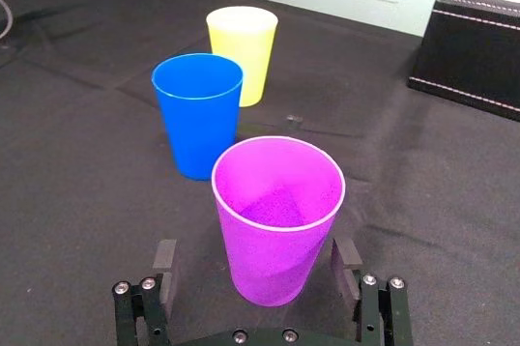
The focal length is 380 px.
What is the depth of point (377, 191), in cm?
28.8
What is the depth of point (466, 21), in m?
0.345
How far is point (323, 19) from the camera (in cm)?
55.9
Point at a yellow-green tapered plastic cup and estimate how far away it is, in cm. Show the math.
Location: (242, 52)
Edge pixels: (210, 50), (269, 61)
Span in pixels = sqrt((269 - 210)**2 + (61 - 50)**2) = 60 px
Real span ~ 5.5 cm
Distance from the camera = focal length * real span / span in pixels = 380 * 5.5 / 60 = 34.8 cm
